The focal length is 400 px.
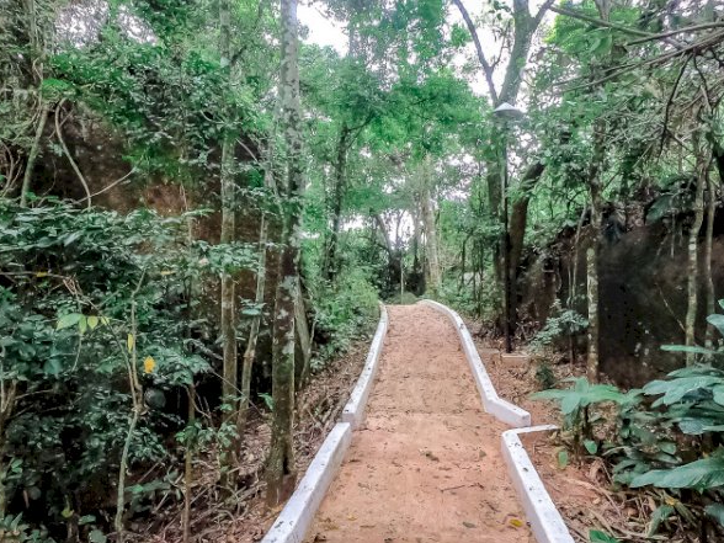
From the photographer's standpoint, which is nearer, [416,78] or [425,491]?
[425,491]

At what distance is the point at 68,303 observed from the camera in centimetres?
290

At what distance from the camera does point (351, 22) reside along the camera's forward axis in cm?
799

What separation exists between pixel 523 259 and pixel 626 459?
19.9ft

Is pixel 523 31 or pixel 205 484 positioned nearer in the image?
pixel 205 484

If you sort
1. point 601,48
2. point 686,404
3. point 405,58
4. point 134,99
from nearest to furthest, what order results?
1. point 686,404
2. point 601,48
3. point 134,99
4. point 405,58

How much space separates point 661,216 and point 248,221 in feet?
21.6

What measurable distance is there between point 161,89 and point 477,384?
19.8 feet

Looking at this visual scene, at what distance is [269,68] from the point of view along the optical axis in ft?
23.9

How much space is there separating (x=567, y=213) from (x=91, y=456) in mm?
7466

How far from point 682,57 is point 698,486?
2.34m

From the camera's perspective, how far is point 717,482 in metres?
1.66

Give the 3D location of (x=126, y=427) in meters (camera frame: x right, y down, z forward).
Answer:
(-2.07, 1.38, 3.73)

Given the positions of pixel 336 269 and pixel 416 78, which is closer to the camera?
pixel 416 78

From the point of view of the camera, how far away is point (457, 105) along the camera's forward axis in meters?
8.26

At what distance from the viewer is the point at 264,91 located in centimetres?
659

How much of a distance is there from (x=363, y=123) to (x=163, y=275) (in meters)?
6.24

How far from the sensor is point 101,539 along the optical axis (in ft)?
11.5

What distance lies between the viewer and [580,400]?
319cm

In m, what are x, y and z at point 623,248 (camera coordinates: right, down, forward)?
(4.21, -0.38, 6.16)

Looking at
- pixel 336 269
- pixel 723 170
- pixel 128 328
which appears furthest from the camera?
pixel 336 269

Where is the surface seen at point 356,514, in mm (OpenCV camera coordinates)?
(-33, 2098, 3524)

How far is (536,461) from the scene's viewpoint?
4.11 metres
